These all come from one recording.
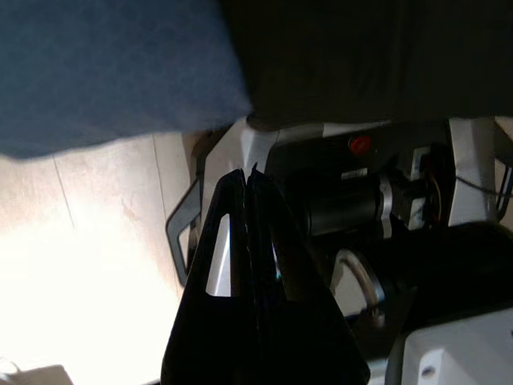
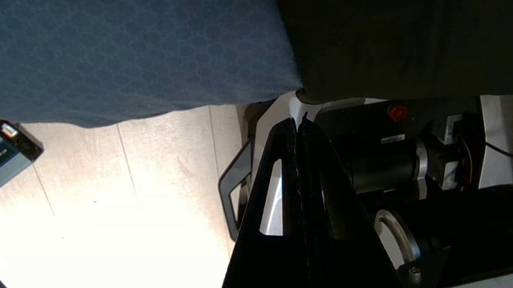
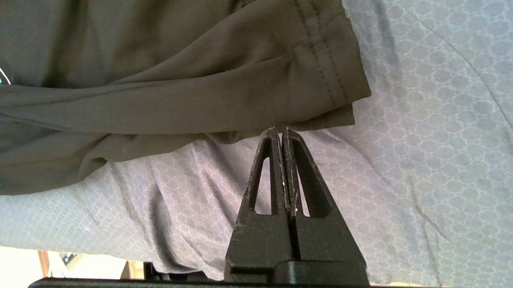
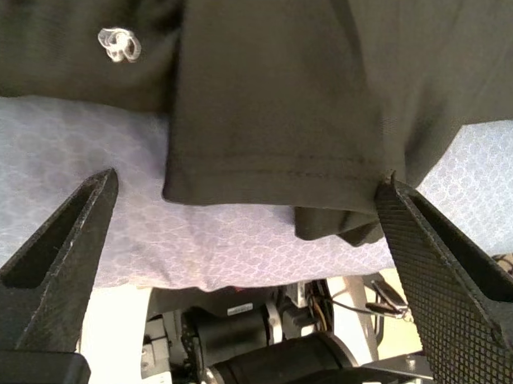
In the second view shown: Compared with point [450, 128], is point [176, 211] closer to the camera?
no
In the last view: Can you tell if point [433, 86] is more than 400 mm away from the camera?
no
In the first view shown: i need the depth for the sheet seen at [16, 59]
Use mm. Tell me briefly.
Approximately 131 mm.
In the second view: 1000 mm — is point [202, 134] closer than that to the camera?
yes
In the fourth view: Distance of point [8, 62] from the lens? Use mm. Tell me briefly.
101 mm.
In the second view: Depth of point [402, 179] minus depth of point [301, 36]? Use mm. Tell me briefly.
By about 463 mm.
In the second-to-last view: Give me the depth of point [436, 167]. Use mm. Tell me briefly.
Point [436, 167] sits about 136 mm away.
